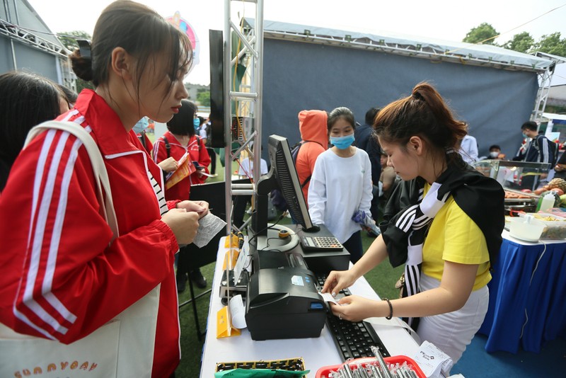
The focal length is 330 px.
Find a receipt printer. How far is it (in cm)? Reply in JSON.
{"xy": [284, 304], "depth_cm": 81.6}
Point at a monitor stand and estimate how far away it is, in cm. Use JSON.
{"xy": [276, 240], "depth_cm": 120.8}
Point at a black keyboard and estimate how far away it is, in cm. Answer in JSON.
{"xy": [352, 334], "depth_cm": 87.6}
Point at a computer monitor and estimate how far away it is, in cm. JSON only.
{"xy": [284, 184], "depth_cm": 105.8}
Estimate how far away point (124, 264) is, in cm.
61.1
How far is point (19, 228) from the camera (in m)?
0.522
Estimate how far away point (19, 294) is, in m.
0.516
